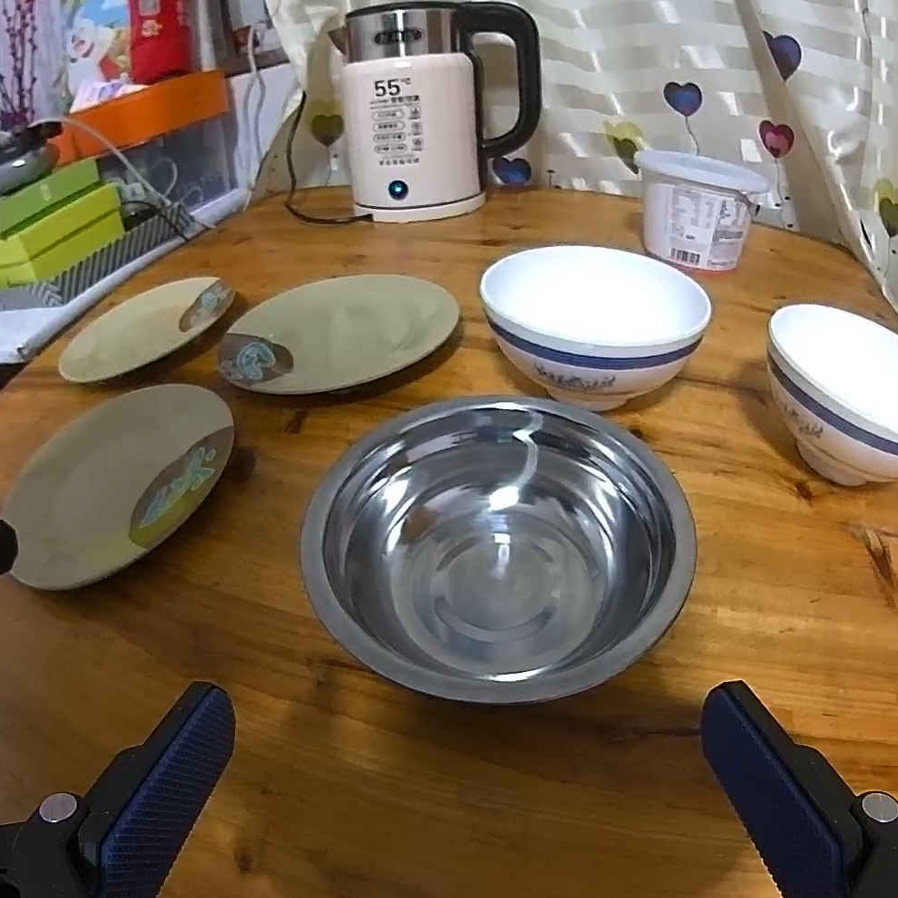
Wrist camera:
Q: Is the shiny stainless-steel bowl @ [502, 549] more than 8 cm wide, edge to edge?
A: yep
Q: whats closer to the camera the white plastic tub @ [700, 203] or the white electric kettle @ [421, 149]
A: the white plastic tub
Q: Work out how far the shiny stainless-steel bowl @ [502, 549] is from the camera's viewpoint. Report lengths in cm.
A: 21.8 cm
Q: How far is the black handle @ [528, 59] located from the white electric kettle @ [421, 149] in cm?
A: 14.6 cm
